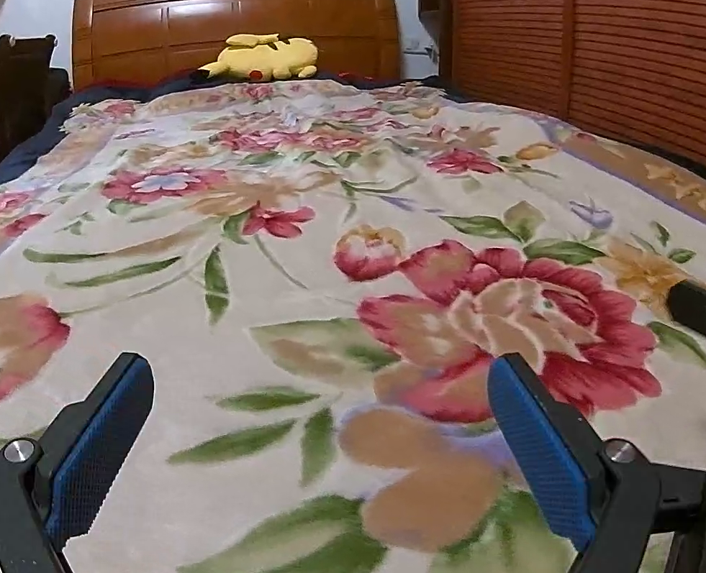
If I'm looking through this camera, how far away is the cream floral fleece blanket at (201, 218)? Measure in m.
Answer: Roughly 0.492 m from the viewpoint.
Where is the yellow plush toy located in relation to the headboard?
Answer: The yellow plush toy is lying on the bed, in front of the headboard.
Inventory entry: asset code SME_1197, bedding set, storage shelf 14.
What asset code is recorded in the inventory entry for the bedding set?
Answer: The recorded asset code is SME_1197.
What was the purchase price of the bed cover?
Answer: The purchase price of the bed cover cannot be determined from the photo.
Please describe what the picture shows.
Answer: The picture shows a bed with a floral cover, a wooden headboard and a yellow plush toy at its far end, viewed from between two gripper fingers with blue pads.
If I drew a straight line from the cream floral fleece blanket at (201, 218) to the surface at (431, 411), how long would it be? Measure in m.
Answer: Around 0.357 m.
